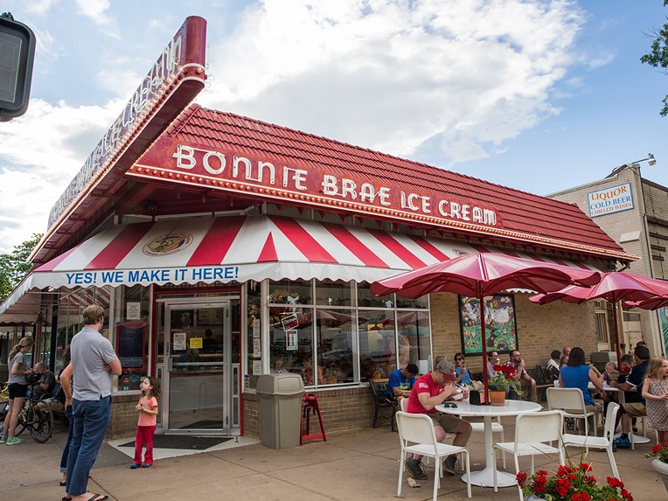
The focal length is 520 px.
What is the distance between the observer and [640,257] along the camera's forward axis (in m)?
18.4

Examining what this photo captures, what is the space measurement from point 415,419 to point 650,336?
16.3m

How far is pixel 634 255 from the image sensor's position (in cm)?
1780

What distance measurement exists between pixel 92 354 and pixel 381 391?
5.92 meters

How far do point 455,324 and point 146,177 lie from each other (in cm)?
785

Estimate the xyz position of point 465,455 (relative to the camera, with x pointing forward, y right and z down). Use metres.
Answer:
(5.99, 1.51, 2.35)

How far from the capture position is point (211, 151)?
874 centimetres

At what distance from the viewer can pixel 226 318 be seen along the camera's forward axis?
31.7ft

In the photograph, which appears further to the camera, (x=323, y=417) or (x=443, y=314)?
(x=443, y=314)

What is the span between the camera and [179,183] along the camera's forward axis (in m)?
8.28

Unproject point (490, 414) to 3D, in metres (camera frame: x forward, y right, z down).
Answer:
(5.98, 1.79, 1.88)

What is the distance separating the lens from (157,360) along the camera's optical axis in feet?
31.6

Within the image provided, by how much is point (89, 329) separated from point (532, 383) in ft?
32.4

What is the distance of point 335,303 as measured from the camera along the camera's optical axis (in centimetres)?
1020

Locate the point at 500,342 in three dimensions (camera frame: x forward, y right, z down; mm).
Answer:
(13281, 4238, 2335)

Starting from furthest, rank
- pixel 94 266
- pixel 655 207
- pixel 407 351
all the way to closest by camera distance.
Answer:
pixel 655 207 > pixel 407 351 > pixel 94 266

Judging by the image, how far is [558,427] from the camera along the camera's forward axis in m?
5.50

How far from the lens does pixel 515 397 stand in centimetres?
1173

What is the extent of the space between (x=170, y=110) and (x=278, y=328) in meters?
4.60

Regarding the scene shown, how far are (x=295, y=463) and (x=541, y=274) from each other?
4.21 metres

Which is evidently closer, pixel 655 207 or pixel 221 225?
pixel 221 225

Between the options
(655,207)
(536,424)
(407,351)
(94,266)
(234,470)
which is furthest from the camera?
(655,207)

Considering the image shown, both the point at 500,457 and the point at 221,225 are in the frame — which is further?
the point at 221,225
